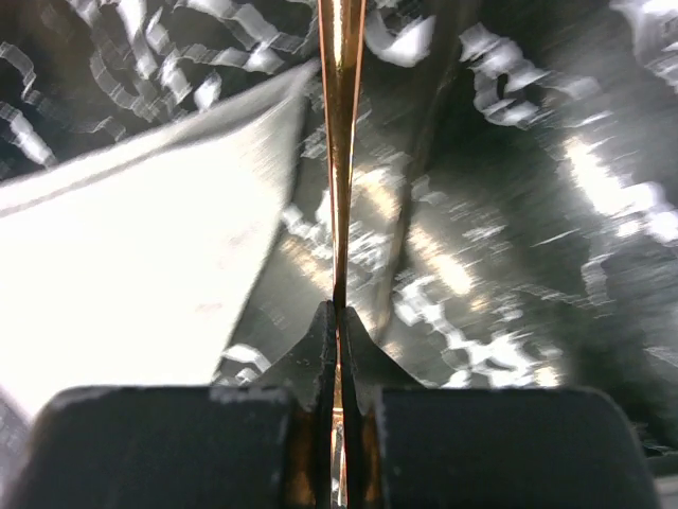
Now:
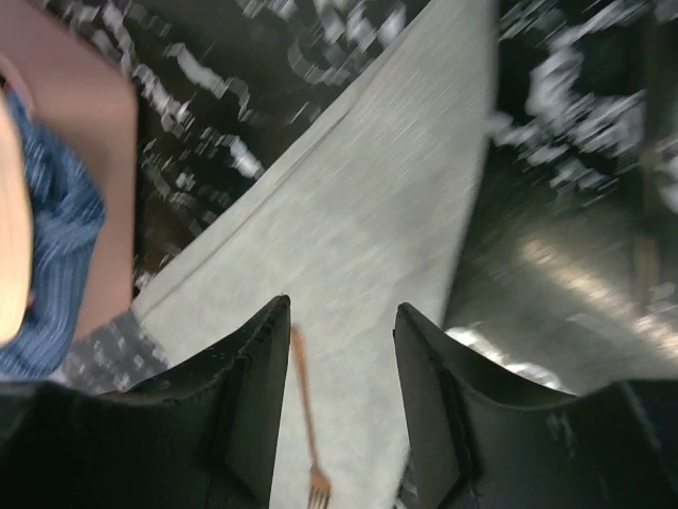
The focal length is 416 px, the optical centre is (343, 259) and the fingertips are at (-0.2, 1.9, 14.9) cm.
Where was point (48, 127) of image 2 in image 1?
out of view
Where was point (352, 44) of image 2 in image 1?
[166, 89]
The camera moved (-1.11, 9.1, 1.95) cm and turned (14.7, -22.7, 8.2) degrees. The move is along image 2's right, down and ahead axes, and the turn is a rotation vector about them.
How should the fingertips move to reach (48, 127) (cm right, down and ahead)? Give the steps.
In image 1: out of view, so can't triangulate
Depth by eye ≈ 28.1 cm
Right of the camera ≈ -20.2 cm
Down from the camera ≈ -9.0 cm
From the fingertips = (right, down, depth) − fingertips = (-20.2, -9.0, 28.1) − (-0.2, 1.9, 14.9) = (-20.0, -10.9, 13.2) cm
Would closing now pinch that exact spot? no
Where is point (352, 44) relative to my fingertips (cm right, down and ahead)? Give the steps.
In image 1: (166, 89)
Lens distortion: small
Corrected for the turn = (166, 89) rotated by (-14.7, 22.7, -8.2) degrees = (334, 225)
Parallax in y = 225 − 44 = 181 px
Pixels from centre = 225 − 259 = -34 px
Depth = (focal length × move down − pixels from centre × move ahead) ÷ parallax = (416 × 9.1 − (-34) × 1.95) ÷ 181 = (3785.6 − (-66.3)) ÷ 181 = 3851.9 ÷ 181 = 21.3 cm
Right of the camera = (x − centre x) × depth ÷ focal length = (352 − 343) × 21.3 ÷ 416 = 0.5 cm
Down from the camera = (y − centre y) × depth ÷ focal length = (44 − 259) × 21.3 ÷ 416 = -11.0 cm
From the fingertips = (right, down, depth) − fingertips = (0.5, -11.0, 21.3) − (-0.2, 1.9, 14.9) = (0.7, -12.9, 6.4) cm
Would closing now pinch that exact spot? no
